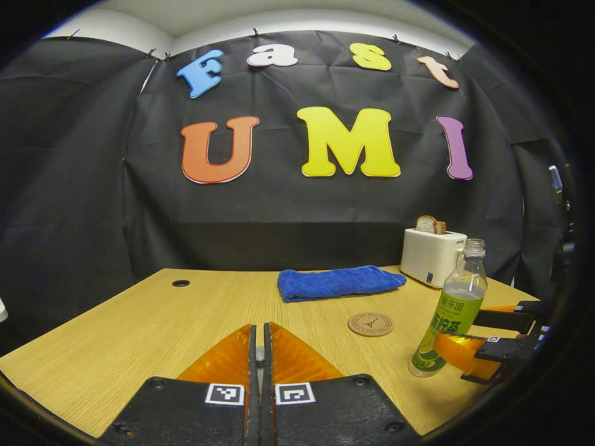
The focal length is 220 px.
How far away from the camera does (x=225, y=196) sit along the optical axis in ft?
2.233

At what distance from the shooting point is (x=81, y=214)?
1.530 feet

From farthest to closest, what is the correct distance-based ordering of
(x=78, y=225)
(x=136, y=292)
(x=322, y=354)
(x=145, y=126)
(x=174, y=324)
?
(x=145, y=126), (x=78, y=225), (x=136, y=292), (x=174, y=324), (x=322, y=354)

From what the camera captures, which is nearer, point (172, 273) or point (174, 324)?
point (174, 324)

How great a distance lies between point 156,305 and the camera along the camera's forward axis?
0.364m

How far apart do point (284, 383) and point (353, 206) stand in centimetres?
63.7

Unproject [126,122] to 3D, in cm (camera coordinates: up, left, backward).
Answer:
(54.8, 73.6, -64.2)

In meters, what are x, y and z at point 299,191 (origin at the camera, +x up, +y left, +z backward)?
(0.114, -0.007, -0.672)

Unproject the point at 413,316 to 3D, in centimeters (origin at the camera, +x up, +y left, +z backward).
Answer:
(-20.2, -24.4, -35.1)

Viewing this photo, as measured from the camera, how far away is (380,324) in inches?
12.84

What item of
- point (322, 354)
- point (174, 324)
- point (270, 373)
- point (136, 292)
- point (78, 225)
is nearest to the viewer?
point (270, 373)

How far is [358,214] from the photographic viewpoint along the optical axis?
2.178 feet

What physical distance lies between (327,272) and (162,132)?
874mm

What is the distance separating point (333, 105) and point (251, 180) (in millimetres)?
435

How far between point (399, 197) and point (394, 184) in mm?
52

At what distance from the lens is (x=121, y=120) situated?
0.607m

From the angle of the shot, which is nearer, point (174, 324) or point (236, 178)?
point (174, 324)

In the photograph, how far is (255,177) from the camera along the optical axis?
682 mm

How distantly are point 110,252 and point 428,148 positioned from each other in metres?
1.276

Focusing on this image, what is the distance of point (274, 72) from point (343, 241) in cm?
80.2

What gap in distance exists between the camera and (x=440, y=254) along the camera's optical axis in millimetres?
458

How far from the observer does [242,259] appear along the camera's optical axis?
67.8cm
